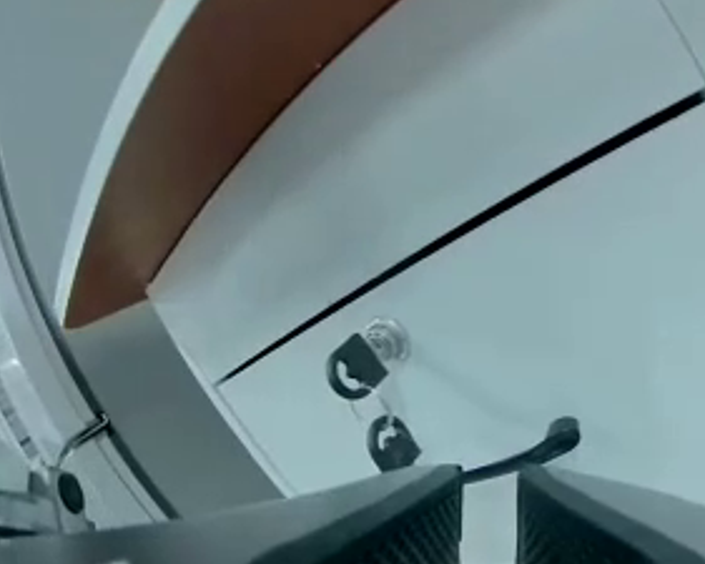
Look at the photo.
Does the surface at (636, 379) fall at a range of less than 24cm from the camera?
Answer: yes
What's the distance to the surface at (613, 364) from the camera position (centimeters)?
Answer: around 11cm
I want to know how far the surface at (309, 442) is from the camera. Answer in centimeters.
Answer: around 22cm
